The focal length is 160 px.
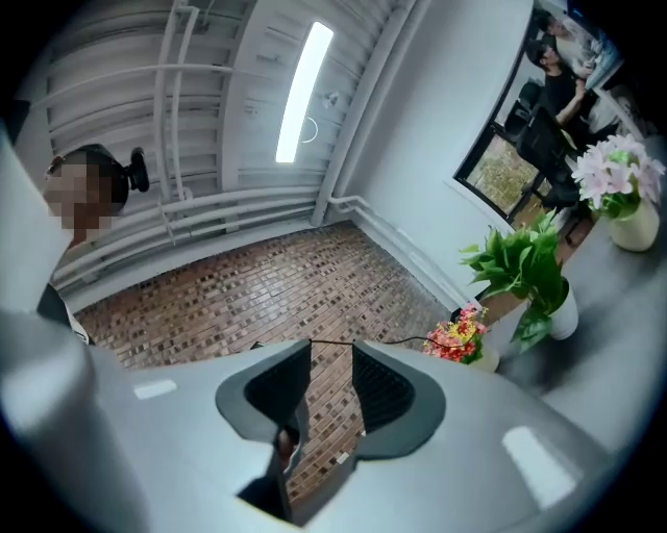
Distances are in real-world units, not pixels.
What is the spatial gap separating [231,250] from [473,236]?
286.3 cm

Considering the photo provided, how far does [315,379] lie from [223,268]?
130.1cm

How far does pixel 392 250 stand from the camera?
2.466m

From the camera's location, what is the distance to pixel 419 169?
1746 millimetres

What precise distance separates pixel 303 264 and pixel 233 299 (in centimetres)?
81.4

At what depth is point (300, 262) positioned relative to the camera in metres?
1.761

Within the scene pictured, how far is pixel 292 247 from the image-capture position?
1.882 metres

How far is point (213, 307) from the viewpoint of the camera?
1.091m

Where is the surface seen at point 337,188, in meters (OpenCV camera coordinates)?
(0.061, -1.074, 2.137)

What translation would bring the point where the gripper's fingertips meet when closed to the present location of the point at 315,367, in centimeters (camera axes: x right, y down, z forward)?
(-13.0, 76.1, 97.3)

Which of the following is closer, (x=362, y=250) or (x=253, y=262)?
(x=253, y=262)

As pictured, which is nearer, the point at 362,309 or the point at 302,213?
the point at 362,309

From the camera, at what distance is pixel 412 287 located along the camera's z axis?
216.5 cm

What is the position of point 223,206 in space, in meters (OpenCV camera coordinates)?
(-1.183, -0.613, 1.444)

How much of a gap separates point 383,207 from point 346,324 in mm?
1773

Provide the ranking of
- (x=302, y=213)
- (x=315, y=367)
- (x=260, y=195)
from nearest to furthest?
1. (x=315, y=367)
2. (x=260, y=195)
3. (x=302, y=213)

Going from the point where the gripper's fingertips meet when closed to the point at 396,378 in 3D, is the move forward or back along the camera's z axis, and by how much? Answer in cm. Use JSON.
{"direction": "back", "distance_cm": 4.9}

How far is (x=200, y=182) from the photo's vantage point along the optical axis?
4.233 ft

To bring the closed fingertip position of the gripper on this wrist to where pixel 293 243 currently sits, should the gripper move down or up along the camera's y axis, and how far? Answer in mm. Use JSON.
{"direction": "up", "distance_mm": 308}

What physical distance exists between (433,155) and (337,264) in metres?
1.896

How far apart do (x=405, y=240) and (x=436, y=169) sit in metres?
1.044

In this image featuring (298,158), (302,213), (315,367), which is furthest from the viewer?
(302,213)

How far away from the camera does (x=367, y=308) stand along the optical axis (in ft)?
5.416

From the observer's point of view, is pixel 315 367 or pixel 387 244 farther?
pixel 387 244

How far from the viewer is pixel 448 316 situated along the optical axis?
201.7 centimetres

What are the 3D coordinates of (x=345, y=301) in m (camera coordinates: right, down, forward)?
(0.132, 0.403, 1.620)

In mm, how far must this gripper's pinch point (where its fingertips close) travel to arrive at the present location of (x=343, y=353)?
1344
